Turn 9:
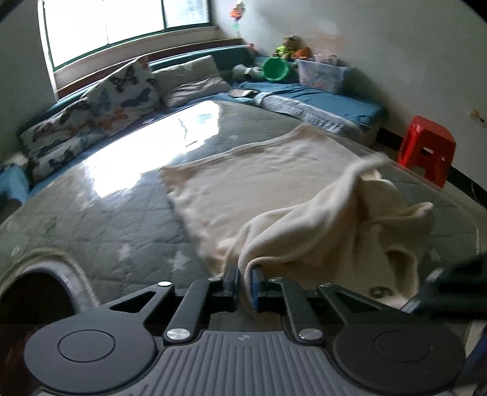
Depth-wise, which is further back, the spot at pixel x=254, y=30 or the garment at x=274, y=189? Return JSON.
{"result": "spot at pixel x=254, y=30"}
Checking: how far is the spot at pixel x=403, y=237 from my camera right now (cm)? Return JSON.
{"result_cm": 18.9}
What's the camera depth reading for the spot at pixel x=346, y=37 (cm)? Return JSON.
{"result_cm": 130.6}
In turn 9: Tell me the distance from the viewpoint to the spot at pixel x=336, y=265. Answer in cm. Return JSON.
{"result_cm": 17.7}
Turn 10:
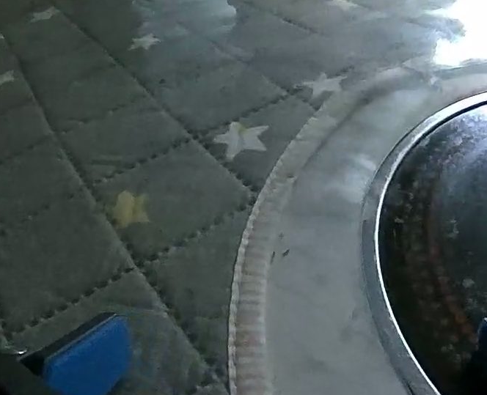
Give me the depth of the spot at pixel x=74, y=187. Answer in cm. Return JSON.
{"result_cm": 24.1}
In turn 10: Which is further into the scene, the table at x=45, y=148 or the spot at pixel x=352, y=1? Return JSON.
{"result": "spot at pixel x=352, y=1"}
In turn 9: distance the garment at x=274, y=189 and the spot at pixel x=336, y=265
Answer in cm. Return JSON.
{"result_cm": 13.8}
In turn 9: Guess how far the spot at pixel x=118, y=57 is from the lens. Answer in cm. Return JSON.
{"result_cm": 165.7}
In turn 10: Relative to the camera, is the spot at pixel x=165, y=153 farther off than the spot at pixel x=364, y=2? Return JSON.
{"result": false}
